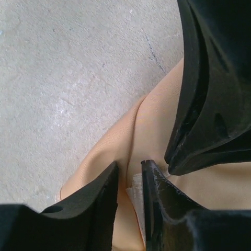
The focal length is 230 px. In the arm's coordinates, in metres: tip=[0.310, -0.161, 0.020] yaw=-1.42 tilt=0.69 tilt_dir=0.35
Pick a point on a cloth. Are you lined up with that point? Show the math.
Cloth: pixel (245, 178)
Going straight down, the gripper lands at: (135, 162)
Offset right in the image ≈ 0.073 m
Offset up in the image ≈ -0.007 m
Image right, in the arm's axes = (cos(yaw), sin(yaw)) = (cos(-1.42), sin(-1.42)) = (0.150, -0.989)
Image up, in the arm's axes = (-sin(yaw), cos(yaw)) = (0.989, 0.150)
Move = offset right × image right + offset up × image up = 0.073 × (0.150, -0.989) + (-0.007) × (0.989, 0.150) = (0.004, -0.073) m
New position = tip + move = (0.310, -0.161) + (0.004, -0.073) = (0.314, -0.234) m
Length of the move = √(0.004² + (-0.073)²) = 0.073 m
Lined up (within 0.02 m)? 0.073 ≥ 0.02, so no
